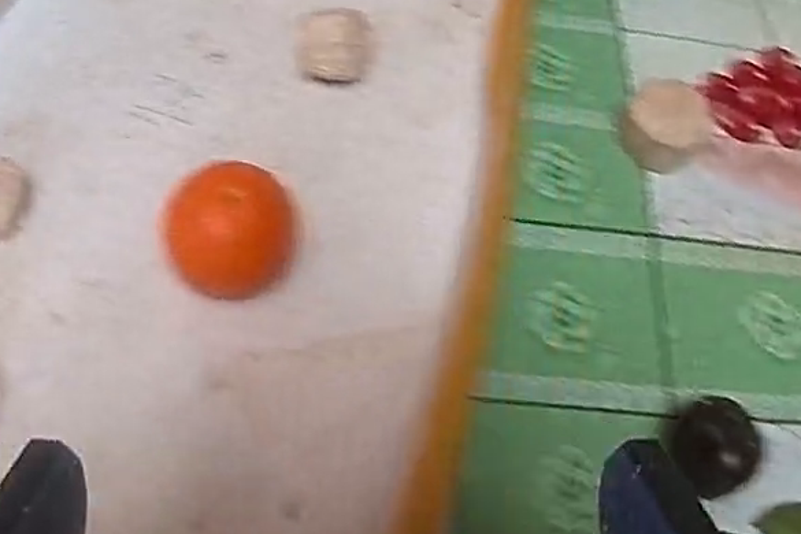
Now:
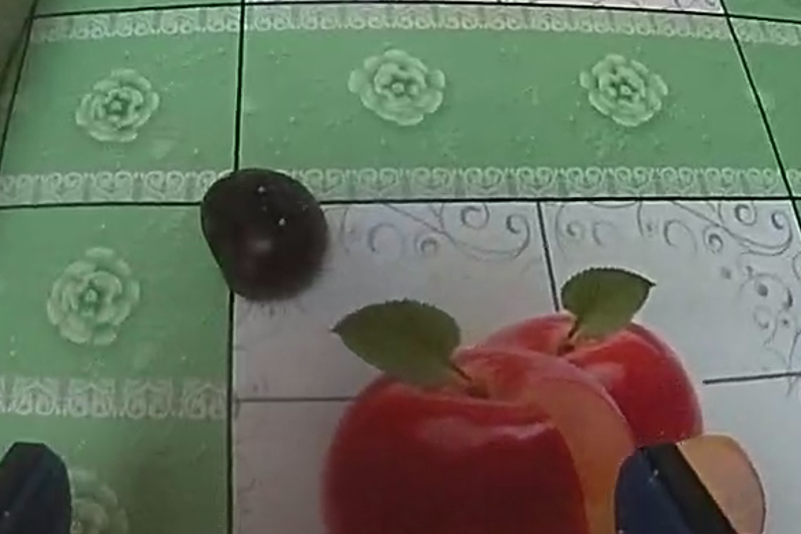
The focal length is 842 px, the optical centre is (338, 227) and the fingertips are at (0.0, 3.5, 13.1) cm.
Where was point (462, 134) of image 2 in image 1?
out of view
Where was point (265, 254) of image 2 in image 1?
[733, 467]
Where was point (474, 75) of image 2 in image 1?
out of view
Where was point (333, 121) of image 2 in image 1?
[734, 350]
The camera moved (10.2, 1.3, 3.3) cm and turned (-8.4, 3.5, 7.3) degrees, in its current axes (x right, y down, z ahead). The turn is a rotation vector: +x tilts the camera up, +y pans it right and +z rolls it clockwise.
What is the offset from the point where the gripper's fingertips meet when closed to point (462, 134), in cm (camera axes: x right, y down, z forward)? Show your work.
In image 1: out of view, so can't triangulate
Depth by eye ~ 19.5 cm
Right of the camera = (x - centre x) * depth / focal length = (462 - 338) * 19.5 / 842 = 2.9 cm
Down from the camera = (y - centre y) * depth / focal length = (134 - 227) * 19.5 / 842 = -2.2 cm
Offset = (right, down, depth) - fingertips = (2.9, -2.2, 19.5) - (0.0, 3.5, 13.1) = (2.9, -5.7, 6.4) cm
If I closed now, would that point be between the fingertips? no
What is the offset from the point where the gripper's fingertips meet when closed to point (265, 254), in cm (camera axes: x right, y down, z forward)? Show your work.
In image 1: (733, 467)
Lens distortion: too large to triangulate
Depth by eye ~ 16.0 cm
Right of the camera = (x - centre x) * depth / focal length = (265 - 338) * 16.0 / 842 = -1.4 cm
Down from the camera = (y - centre y) * depth / focal length = (254 - 227) * 16.0 / 842 = 0.5 cm
Offset = (right, down, depth) - fingertips = (-1.4, 0.5, 16.0) - (0.0, 3.5, 13.1) = (-1.4, -3.0, 2.9) cm
If I closed now, would that point be between the fingertips? no
